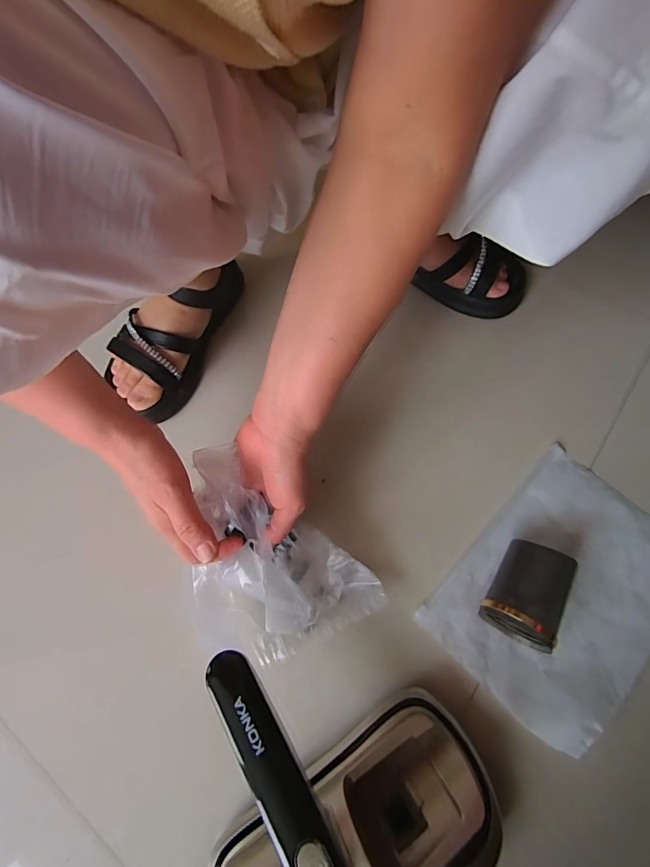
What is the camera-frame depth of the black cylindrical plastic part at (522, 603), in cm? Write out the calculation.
Edge pixels: (554, 550), (512, 636)
Real size parallel to the image plane ≈ 9.1 cm
Size in pixels = √((554 − 512)² + (636 − 550)²) = 96 px
Focal length ≈ 400 px
Distance = focal length × real size / size in pixels = 400 × 9.1 / 96 = 37.9 cm
